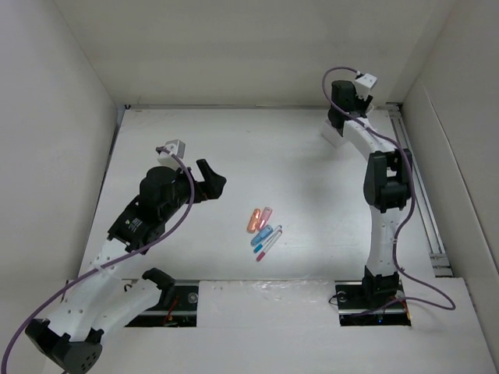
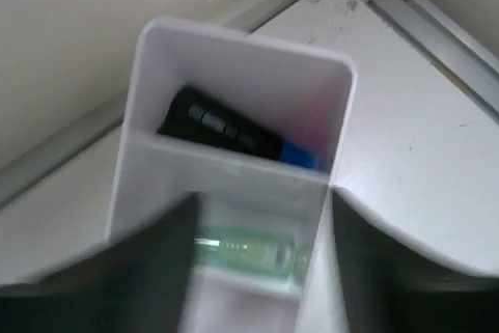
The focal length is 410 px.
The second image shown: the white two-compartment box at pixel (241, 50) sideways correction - 0.4 inches left
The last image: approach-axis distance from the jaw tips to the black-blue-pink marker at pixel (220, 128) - 3.0 inches
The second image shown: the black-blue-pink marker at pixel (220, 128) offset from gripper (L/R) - 1.1 inches left
